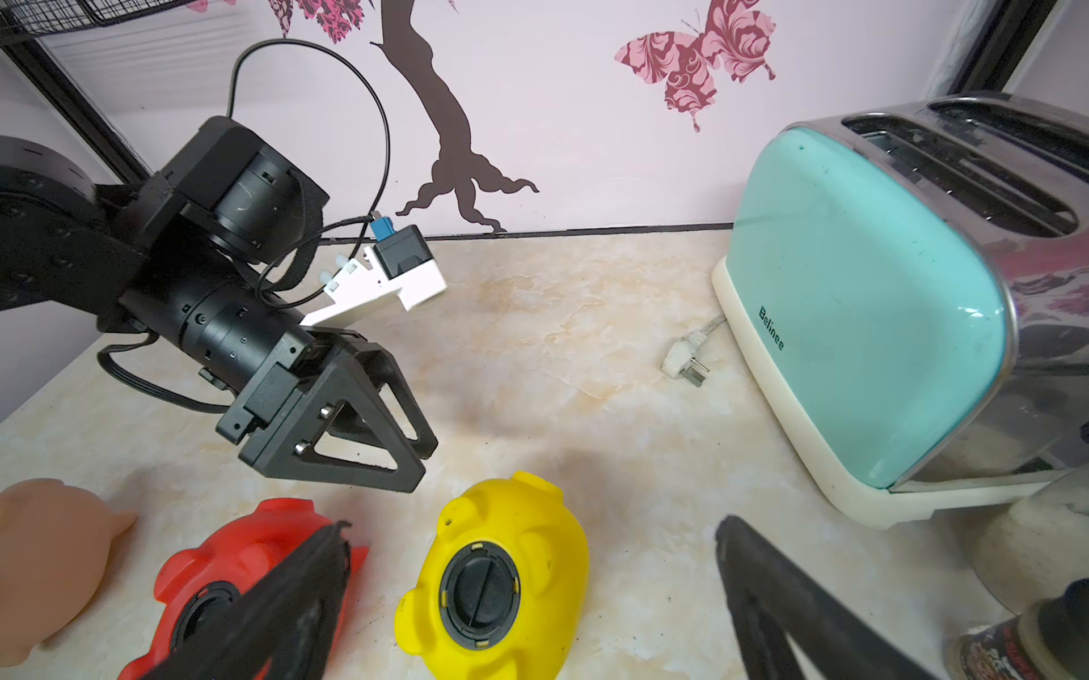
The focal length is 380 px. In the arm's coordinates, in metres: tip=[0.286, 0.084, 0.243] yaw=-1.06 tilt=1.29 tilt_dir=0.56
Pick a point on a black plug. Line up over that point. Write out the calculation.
Black plug: pixel (478, 594)
Going straight down, the gripper lands: below the picture
Offset right in the picture ≈ -0.053 m
Offset up in the picture ≈ 0.025 m
Picture right, in the arm's axes = (cos(yaw), sin(yaw)) = (cos(-1.06), sin(-1.06)) = (0.489, -0.872)
Picture up, in the arm's axes = (-sin(yaw), cos(yaw)) = (0.872, 0.489)
Move = offset right * picture right + offset up * picture up = -0.053 * (0.489, -0.872) + 0.025 * (0.872, 0.489) = (-0.004, 0.058) m
Target = tip + move = (0.286, 0.084) + (-0.004, 0.058) = (0.282, 0.142) m
Length of the move = sqrt((-0.004)^2 + 0.058^2) = 0.058 m
Lined up before moving (within 0.02 m)? 0.058 >= 0.02, so no
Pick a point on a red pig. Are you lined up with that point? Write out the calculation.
Red pig: pixel (247, 536)
Going straight down, the gripper lands: below the picture
Offset right in the picture ≈ -0.210 m
Offset up in the picture ≈ 0.058 m
Picture right, in the arm's axes = (cos(yaw), sin(yaw)) = (cos(-1.06), sin(-1.06)) = (0.489, -0.872)
Picture up, in the arm's axes = (-sin(yaw), cos(yaw)) = (0.872, 0.489)
Move = offset right * picture right + offset up * picture up = -0.210 * (0.489, -0.872) + 0.058 * (0.872, 0.489) = (-0.052, 0.211) m
Target = tip + move = (0.286, 0.084) + (-0.052, 0.211) = (0.234, 0.295) m
Length of the move = sqrt((-0.052)^2 + 0.211^2) = 0.217 m
Lined up (within 0.02 m)? 0.217 >= 0.02, so no
